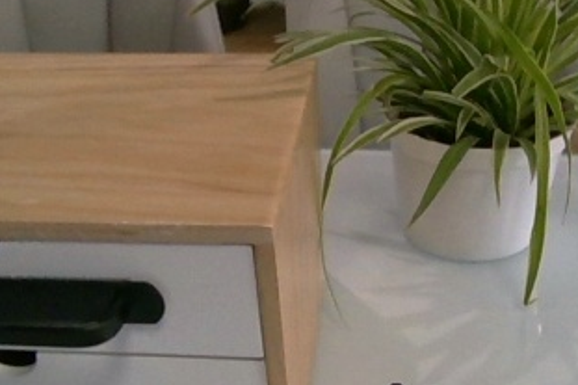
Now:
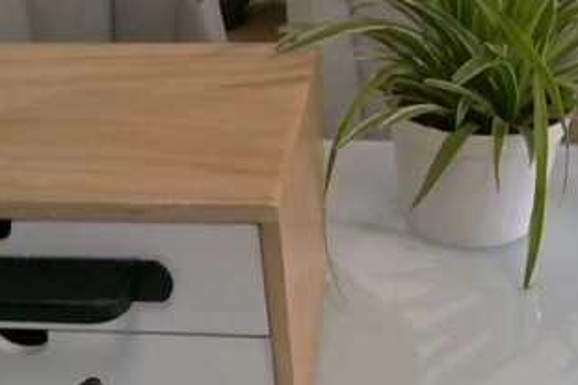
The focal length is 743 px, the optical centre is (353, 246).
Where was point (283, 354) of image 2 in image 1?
[278, 376]
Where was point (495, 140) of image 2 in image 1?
[495, 153]
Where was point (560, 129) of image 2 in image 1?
[561, 141]
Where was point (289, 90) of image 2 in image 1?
[285, 103]
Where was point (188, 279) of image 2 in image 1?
[180, 301]
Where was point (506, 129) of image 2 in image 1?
[507, 141]
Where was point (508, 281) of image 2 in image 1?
[508, 296]
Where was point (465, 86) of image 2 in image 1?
[466, 98]
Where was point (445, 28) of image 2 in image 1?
[445, 39]
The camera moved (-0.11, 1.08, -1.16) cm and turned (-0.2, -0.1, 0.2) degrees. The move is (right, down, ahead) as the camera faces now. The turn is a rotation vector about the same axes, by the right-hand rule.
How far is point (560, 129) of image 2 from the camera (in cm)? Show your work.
Match in image 1: (561, 141)
Lens distortion: small
With the camera's turn undone = (561, 141) rotated by (0.2, 0.1, -0.2) degrees = (562, 138)
Disparity in y = 138 − 129 = 9 px, too small to triangulate
Depth by eye ≈ 67.2 cm
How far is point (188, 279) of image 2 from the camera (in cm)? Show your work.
Match in image 1: (180, 301)
Lens distortion: small
With the camera's turn undone = (180, 301) rotated by (0.2, 0.1, -0.2) degrees = (182, 299)
Disparity in y = 299 − 279 = 20 px
Pixels from centre = 299 − 246 = 53 px
Depth = (focal length × move down − pixels from centre × move ahead) / disparity = (743 × 1.08 − 53 × (-1.16)) / 20 = (802.44 − (-61.48)) / 20 = 863.92 / 20 = 43.2 cm
